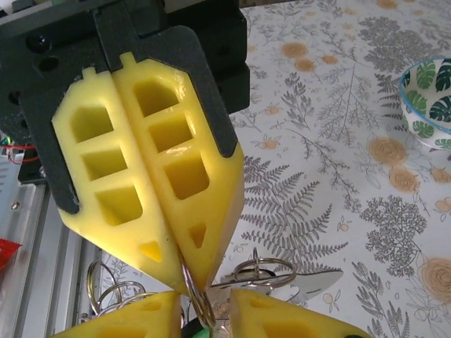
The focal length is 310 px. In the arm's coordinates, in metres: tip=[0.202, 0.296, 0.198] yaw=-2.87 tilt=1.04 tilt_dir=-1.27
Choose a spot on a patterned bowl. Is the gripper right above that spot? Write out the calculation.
Patterned bowl: at (425, 82)
Where the gripper would land: (205, 304)
Error right in the image ≈ 0.254 m
Error up in the image ≈ 0.272 m
Image right, in the arm's axes = (cos(yaw), sin(yaw)) = (cos(-2.87), sin(-2.87)) = (-0.963, -0.268)
Image up, in the arm's axes = (-sin(yaw), cos(yaw)) = (0.268, -0.963)
Move = error right × image right + error up × image up = 0.254 × (-0.963, -0.268) + 0.272 × (0.268, -0.963) = (-0.172, -0.330) m
Goal = tip + move = (0.202, 0.296) + (-0.172, -0.330) = (0.030, -0.034) m
Length of the move = √((-0.172)² + (-0.330)²) = 0.372 m
Lined up (within 0.02 m)? 0.372 ≥ 0.02, so no
